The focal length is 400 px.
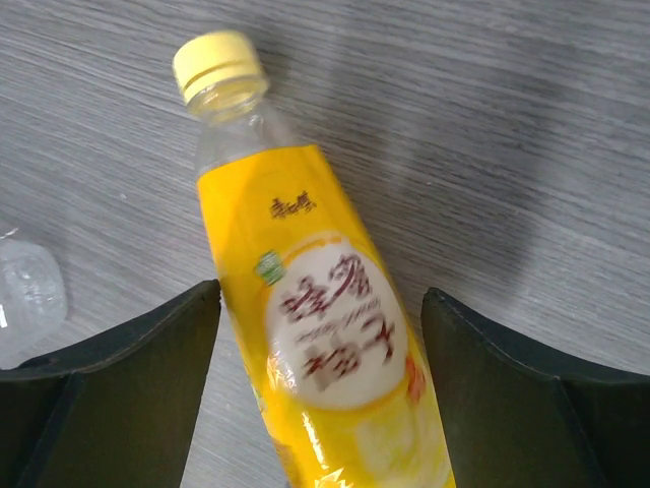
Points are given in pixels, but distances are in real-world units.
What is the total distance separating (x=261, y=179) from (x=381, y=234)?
6.2 cm

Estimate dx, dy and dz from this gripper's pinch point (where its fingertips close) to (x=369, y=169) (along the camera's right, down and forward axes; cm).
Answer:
(2.0, -4.9, 1.5)

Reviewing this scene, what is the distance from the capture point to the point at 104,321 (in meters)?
0.258

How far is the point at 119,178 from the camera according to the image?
213mm

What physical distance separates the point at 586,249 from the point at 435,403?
0.263 ft

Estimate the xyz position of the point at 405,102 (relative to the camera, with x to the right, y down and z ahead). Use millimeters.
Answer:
(30, -54, 151)

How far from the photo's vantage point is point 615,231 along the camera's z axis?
0.464 feet

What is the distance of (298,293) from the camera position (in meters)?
0.130

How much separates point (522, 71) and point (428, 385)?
0.381 feet

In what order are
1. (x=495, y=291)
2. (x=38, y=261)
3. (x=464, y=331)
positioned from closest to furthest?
(x=464, y=331), (x=495, y=291), (x=38, y=261)

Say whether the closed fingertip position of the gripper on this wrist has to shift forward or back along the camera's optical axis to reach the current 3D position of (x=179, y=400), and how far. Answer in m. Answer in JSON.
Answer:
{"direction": "back", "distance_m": 0.042}

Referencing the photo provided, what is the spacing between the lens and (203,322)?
12.8cm

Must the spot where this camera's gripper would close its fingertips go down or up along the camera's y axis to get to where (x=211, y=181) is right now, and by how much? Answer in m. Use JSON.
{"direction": "up", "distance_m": 0.039}

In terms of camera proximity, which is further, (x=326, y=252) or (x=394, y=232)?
(x=394, y=232)

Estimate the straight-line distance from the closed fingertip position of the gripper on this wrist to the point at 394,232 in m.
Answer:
0.044

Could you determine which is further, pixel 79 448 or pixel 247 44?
pixel 247 44

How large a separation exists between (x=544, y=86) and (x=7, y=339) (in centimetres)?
29.8

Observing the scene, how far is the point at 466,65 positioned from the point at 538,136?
0.118 ft

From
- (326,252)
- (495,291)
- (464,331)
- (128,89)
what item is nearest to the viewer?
(464,331)

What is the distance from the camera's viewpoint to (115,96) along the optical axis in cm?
19.6

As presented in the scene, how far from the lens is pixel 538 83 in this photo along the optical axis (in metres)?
0.135

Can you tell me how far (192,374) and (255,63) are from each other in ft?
0.371

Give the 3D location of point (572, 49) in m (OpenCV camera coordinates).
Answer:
(0.080, -0.063, 0.129)

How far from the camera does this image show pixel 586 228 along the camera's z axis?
0.473 feet

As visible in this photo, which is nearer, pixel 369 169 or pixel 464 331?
pixel 464 331

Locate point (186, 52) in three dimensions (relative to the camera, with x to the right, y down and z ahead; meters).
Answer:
(-0.050, -0.068, 0.140)

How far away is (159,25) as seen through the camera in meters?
0.175
